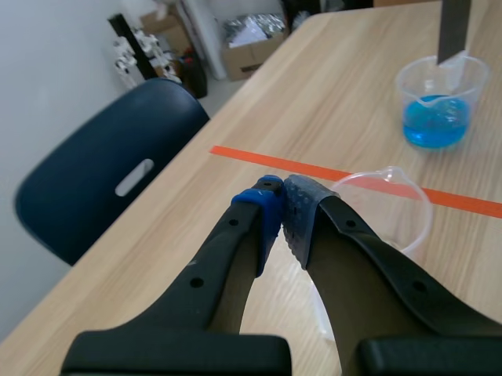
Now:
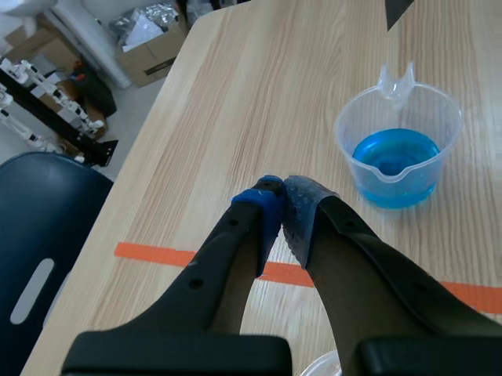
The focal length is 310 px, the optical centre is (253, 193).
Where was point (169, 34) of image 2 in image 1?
[272, 41]
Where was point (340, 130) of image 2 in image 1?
[400, 79]
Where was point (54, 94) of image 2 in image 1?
[165, 67]
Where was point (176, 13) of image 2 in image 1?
[283, 25]
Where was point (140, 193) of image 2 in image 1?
[236, 120]
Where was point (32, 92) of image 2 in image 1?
[150, 61]
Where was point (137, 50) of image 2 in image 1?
[241, 49]
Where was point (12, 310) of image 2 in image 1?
[117, 186]
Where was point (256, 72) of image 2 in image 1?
[347, 57]
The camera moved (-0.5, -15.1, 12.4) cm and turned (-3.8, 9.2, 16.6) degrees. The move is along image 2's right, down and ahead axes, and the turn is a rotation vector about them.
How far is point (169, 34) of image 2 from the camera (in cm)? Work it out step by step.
Same point in image 1: (272, 41)
Lens distortion: small
Corrected for the turn = (272, 41) rotated by (3.8, -9.2, -16.6) degrees = (173, 21)
Shift in y = 21 - 34 = -13 px
Pixels from centre = 21 - 193 = -172 px
Depth = (focal length · move down - pixels from centre · move ahead) / shift = (310 · (-15.1) - (-172) · 12.4) / (-13) = (-4681 - (-2132.8)) / (-13) = -2548.2 / (-13) = 196.0 cm
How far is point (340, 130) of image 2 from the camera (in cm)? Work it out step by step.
Same point in image 1: (400, 79)
Lens distortion: small
Corrected for the turn = (400, 79) rotated by (3.8, -9.2, -16.6) degrees = (307, 32)
Shift in y = 32 - 130 = -98 px
Pixels from centre = 32 - 193 = -161 px
Depth = (focal length · move down - pixels from centre · move ahead) / shift = (310 · (-15.1) - (-161) · 12.4) / (-98) = (-4681 - (-1996.4)) / (-98) = -2684.6 / (-98) = 27.4 cm
